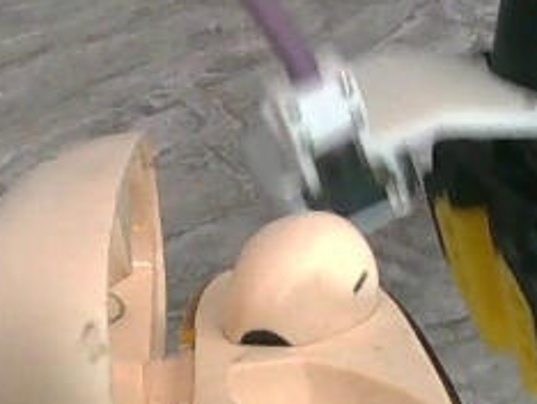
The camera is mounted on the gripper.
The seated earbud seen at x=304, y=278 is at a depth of 6.9 cm.
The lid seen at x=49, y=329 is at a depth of 5.7 cm.
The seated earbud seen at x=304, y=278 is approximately 1.2 cm in width.
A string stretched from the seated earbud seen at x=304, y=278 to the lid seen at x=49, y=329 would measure 2.1 cm.
